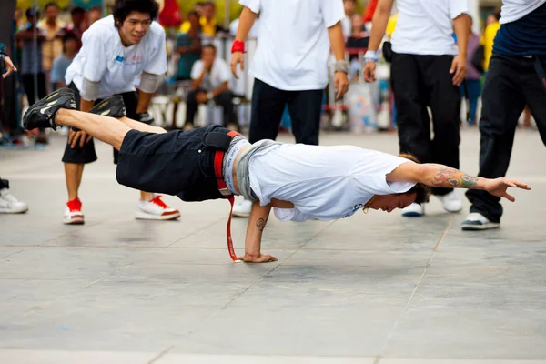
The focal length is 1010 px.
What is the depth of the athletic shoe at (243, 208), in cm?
771.9
